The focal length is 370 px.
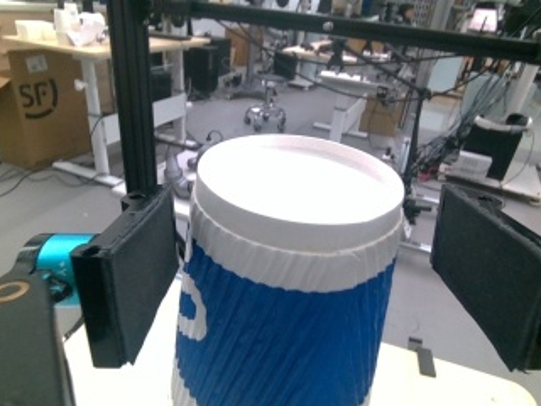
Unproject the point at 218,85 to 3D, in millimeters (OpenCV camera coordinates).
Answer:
(-574, -1306, 4076)

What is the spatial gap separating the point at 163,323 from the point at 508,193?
263.1cm

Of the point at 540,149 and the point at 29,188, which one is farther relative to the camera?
the point at 540,149

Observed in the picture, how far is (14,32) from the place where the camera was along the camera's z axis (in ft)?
7.39

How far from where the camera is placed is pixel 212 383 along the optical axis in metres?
0.10

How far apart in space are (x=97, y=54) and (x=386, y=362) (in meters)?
1.72

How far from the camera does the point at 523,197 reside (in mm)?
2420

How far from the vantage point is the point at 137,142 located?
46.50 inches

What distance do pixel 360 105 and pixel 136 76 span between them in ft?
7.19

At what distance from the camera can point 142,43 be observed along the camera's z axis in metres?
1.05

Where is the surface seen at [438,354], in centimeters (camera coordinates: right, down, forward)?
(58.5, 52.7, 126.8)

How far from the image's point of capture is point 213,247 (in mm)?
92

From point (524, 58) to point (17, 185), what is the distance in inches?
89.58

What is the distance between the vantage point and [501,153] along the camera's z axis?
238.8 cm

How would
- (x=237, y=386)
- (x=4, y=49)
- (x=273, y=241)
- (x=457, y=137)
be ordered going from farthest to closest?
(x=457, y=137) → (x=4, y=49) → (x=237, y=386) → (x=273, y=241)

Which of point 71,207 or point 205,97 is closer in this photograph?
point 71,207

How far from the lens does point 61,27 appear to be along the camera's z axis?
1.74 m

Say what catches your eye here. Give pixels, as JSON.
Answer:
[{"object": "cup", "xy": [286, 279]}]
